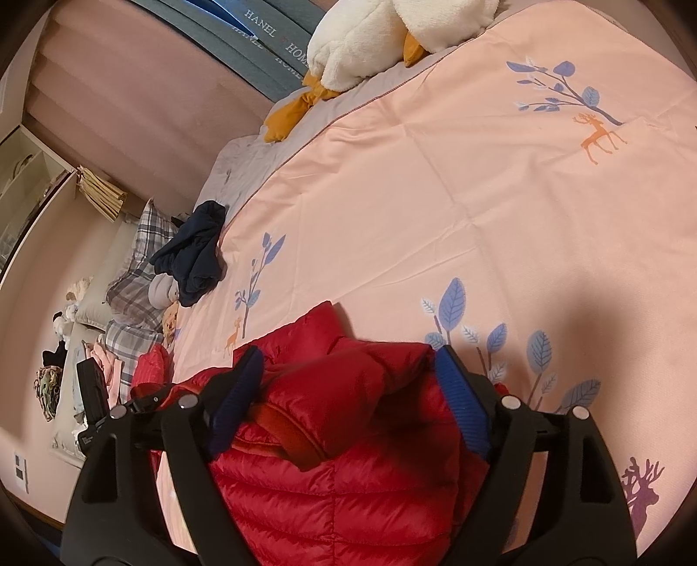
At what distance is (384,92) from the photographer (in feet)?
1.202

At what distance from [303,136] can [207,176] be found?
1.070 meters

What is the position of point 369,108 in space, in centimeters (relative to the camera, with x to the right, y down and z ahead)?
(3.3, -27.7, 37.8)

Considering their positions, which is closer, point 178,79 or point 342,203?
point 342,203

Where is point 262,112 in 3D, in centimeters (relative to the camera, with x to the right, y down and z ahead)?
(-39.4, -74.7, 100.8)

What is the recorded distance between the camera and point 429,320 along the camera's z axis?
0.213 meters

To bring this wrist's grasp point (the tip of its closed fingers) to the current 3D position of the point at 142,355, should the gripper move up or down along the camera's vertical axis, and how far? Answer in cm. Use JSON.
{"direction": "down", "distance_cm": 23.6}

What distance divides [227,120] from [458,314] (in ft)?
4.307

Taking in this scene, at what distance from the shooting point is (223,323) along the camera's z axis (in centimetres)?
50.8

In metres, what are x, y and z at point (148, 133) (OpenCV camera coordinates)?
(-1.051, -0.751, 0.954)

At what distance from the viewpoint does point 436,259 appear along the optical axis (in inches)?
9.25

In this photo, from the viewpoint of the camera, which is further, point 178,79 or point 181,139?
point 181,139

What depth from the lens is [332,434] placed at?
9.1 centimetres

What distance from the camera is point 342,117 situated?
0.401 metres

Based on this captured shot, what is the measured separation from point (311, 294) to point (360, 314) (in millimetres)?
95

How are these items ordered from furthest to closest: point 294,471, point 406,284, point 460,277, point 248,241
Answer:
point 248,241 > point 406,284 > point 460,277 > point 294,471

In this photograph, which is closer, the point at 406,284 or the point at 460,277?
the point at 460,277

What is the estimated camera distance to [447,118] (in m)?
0.310

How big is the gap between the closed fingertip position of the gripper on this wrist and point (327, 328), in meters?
0.122

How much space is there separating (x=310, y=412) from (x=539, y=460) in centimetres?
14.6

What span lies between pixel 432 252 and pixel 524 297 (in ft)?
0.326

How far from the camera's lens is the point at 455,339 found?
189mm

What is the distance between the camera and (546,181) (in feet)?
0.585

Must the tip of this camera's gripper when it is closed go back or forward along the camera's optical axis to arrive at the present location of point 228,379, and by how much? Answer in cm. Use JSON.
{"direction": "back", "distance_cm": 4.3}

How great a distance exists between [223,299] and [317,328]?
409 mm

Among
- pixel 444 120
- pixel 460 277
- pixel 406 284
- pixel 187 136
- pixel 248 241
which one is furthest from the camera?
pixel 187 136

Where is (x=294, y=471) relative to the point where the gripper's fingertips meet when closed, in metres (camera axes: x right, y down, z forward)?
(-0.037, 0.092, 0.012)
